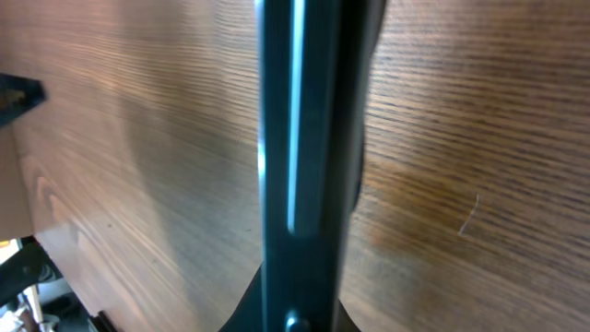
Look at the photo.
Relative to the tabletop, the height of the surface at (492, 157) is 0.0 centimeters.
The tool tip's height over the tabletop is 5.6 centimeters.
